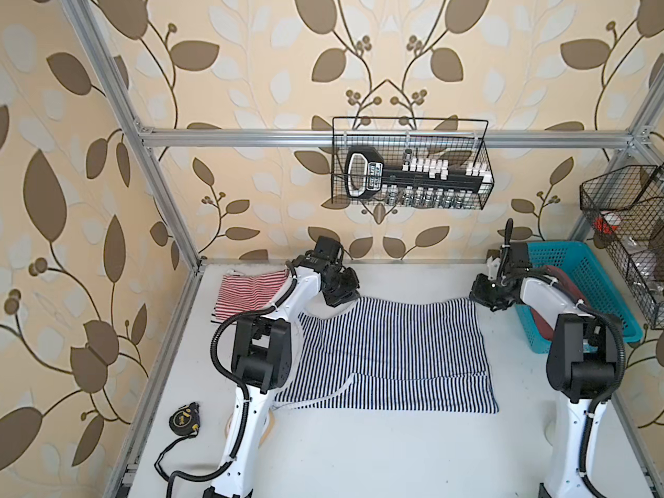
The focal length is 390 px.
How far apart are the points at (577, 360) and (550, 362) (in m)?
0.049
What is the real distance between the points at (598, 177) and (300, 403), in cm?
84.8
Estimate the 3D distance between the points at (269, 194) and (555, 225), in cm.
85.0
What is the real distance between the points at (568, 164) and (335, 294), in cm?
69.5
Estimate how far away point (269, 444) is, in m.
0.889
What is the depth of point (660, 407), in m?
0.869
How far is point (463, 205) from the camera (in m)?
0.903
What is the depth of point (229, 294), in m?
1.069
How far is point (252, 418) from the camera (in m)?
0.668
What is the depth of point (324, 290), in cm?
93.6
